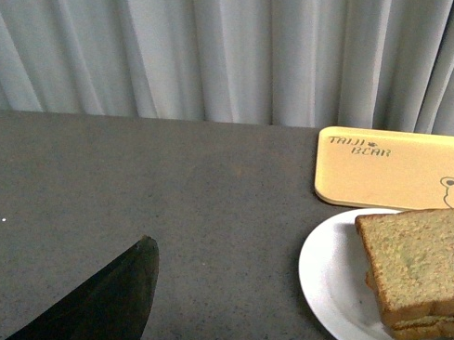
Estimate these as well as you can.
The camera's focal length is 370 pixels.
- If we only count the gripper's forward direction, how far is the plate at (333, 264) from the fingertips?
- Close to 218mm.
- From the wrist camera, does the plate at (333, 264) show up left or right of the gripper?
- For the plate at (333, 264), it's right.
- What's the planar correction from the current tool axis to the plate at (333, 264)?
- It's 59mm to the right and 215mm down in the gripper's frame.
